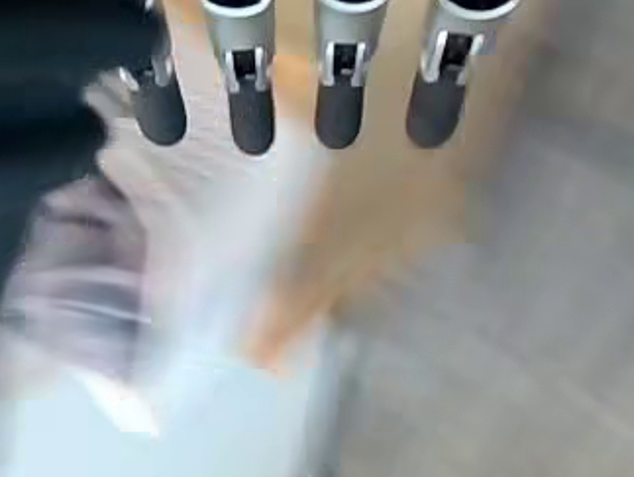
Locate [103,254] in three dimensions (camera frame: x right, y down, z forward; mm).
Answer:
(-170, 12, 476)

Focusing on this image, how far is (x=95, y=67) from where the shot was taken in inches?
2.64

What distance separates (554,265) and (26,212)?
0.798m

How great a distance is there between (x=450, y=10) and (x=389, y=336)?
941mm

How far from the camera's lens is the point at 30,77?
0.202 feet

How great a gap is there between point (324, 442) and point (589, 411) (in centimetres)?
63.0

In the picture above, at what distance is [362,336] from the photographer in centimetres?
109.4

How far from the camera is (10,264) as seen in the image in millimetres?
81

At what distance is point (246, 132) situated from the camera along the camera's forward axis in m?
0.188

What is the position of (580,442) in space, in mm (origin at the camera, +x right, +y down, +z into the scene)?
(354, 278, 895)

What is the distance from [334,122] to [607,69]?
56.4cm

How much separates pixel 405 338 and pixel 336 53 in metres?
0.904

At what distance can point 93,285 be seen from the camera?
0.483 meters

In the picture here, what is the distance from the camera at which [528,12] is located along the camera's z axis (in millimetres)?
673

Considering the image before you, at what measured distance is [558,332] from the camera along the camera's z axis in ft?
2.764

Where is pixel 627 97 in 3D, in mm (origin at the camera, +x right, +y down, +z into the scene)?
(302, -139, 653)

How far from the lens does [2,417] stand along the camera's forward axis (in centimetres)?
58.1
